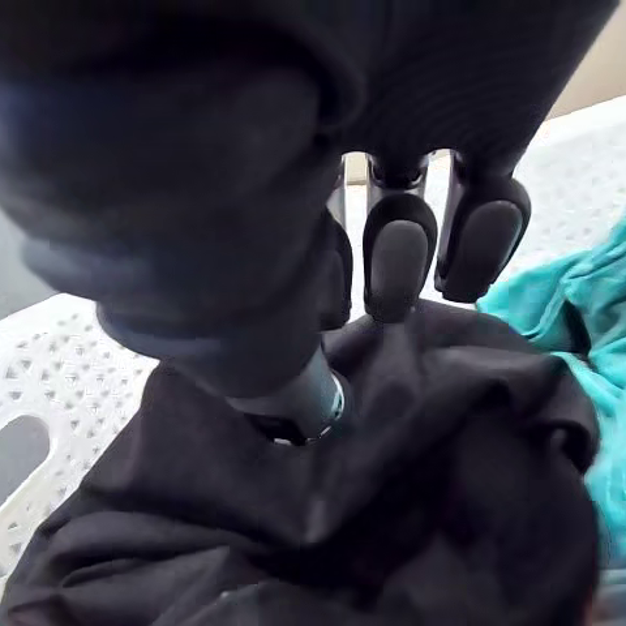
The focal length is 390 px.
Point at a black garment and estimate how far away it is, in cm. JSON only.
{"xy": [144, 548], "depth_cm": 10.4}
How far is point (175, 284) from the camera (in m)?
0.052
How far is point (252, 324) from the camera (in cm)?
6.1
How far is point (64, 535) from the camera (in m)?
0.112
